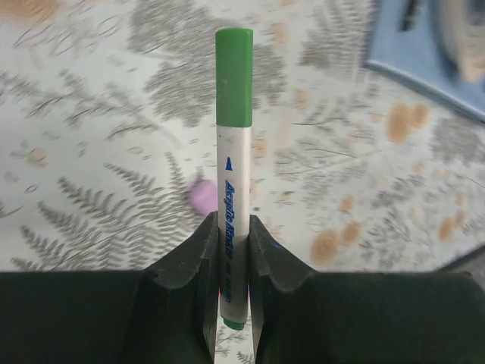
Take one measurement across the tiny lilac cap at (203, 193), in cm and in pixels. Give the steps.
Real span ~ 2.7 cm
Edges: (203, 180), (203, 215)
Span in pixels = 215 - 180 = 35 px
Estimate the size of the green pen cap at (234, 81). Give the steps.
Real span ~ 3.2 cm
Edges: (234, 28), (234, 127)
Span in pixels = 127 - 28 = 99 px
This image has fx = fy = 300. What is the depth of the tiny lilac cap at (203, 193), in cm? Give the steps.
Depth = focal length * real span / span in pixels = 300 * 2.7 / 35 = 23.1 cm
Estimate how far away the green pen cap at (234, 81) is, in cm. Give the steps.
Depth = focal length * real span / span in pixels = 300 * 3.2 / 99 = 9.7 cm
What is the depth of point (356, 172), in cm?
32.7
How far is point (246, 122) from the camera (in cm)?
10.6
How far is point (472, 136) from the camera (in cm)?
44.0
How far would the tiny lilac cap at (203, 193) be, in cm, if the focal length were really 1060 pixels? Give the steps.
Depth = focal length * real span / span in pixels = 1060 * 2.7 / 35 = 81.8 cm
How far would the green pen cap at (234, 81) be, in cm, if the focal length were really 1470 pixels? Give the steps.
Depth = focal length * real span / span in pixels = 1470 * 3.2 / 99 = 47.5 cm
